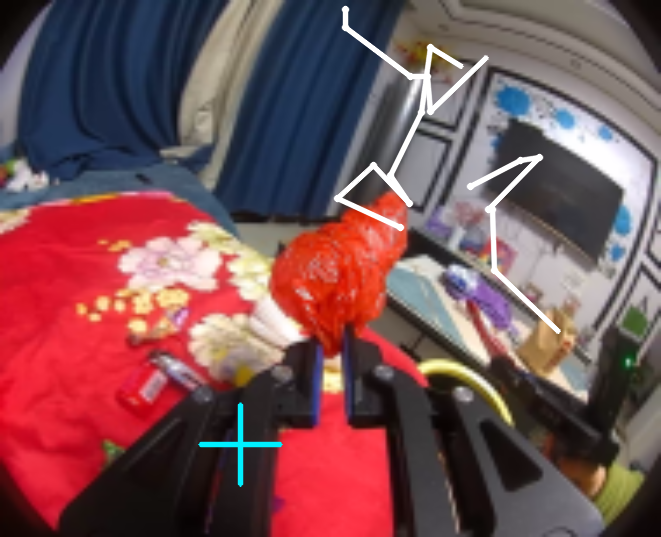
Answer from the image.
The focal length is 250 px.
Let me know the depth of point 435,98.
2050 millimetres
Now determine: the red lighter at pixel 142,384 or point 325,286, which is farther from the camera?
the red lighter at pixel 142,384
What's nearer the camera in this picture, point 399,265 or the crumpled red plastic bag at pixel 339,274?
the crumpled red plastic bag at pixel 339,274
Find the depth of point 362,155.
2450 millimetres
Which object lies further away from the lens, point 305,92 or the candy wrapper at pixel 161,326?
point 305,92
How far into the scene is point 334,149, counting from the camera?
2060 millimetres
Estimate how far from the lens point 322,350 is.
94 millimetres
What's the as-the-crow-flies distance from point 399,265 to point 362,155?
1724 millimetres
